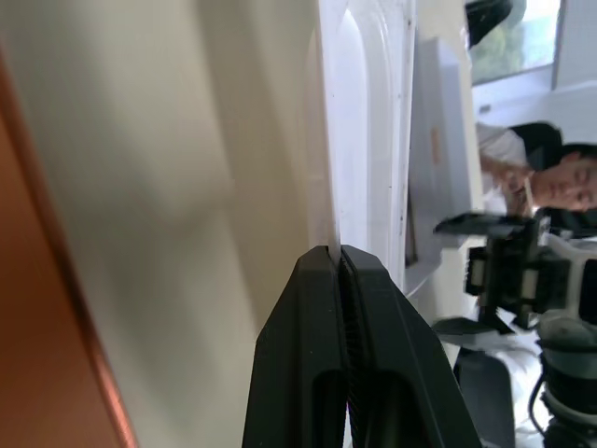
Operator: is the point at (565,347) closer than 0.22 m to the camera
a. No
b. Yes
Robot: a
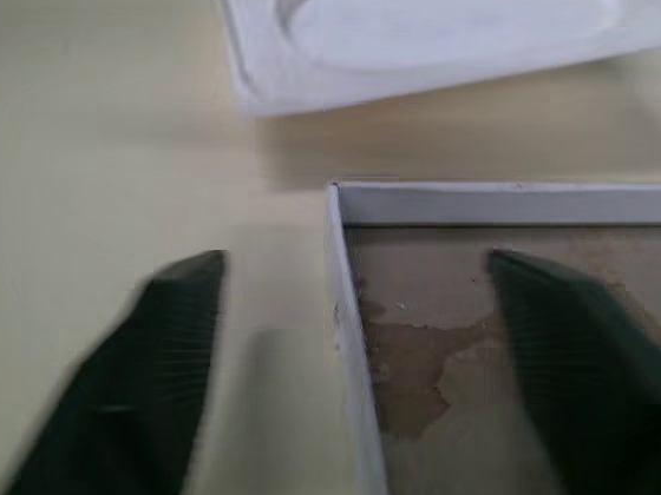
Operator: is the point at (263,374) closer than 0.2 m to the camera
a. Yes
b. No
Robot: a
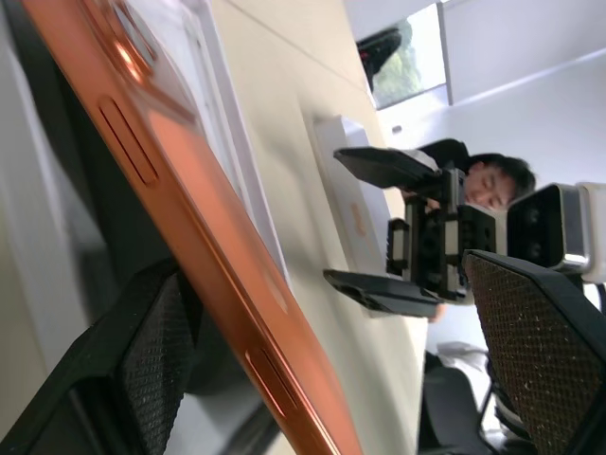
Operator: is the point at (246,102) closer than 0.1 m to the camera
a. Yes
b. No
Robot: b
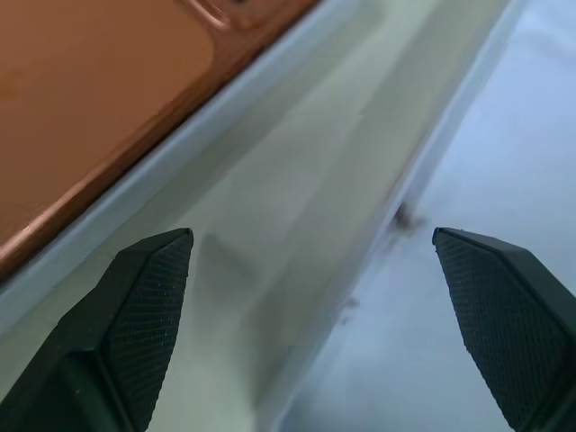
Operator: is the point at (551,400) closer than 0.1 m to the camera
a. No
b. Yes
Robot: b
